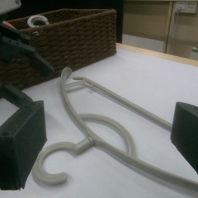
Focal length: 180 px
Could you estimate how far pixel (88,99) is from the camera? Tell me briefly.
The depth of pixel (88,99) is 34.9 cm.
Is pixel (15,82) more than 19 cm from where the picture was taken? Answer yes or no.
yes
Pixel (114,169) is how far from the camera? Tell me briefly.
Measured from the camera, pixel (114,169) is 21.5 cm away.
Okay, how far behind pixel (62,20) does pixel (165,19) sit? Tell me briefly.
Relative to the camera, pixel (165,19) is deeper than pixel (62,20) by 100.7 cm.
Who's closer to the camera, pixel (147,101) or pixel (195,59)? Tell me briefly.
Comparing pixel (147,101) with pixel (195,59), the nearer to the camera is pixel (147,101).
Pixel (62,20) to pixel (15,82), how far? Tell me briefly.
The actual distance between pixel (62,20) and pixel (15,82) is close to 38.3 cm.
